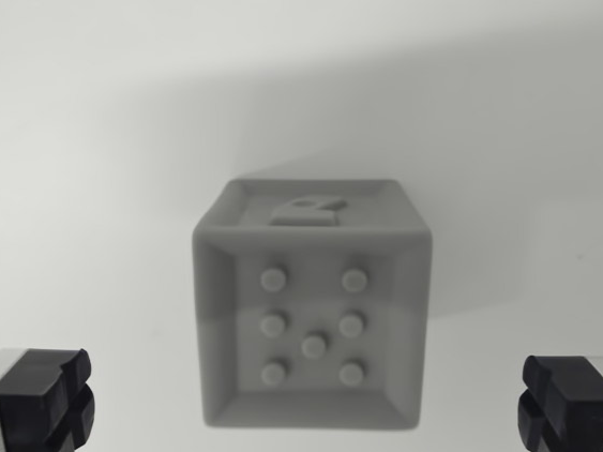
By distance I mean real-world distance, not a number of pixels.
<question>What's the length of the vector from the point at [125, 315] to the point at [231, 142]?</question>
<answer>about 2.8 in</answer>
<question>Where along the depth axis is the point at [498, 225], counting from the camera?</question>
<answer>about 6.9 in</answer>
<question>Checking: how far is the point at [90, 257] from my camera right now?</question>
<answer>about 7.2 in</answer>
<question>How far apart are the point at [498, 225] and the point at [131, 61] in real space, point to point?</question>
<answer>about 4.9 in</answer>
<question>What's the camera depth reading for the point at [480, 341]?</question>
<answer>about 7.4 in</answer>
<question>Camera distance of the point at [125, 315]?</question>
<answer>about 7.4 in</answer>
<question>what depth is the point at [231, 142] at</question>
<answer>about 6.7 in</answer>
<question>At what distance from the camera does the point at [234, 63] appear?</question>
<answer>about 6.4 in</answer>
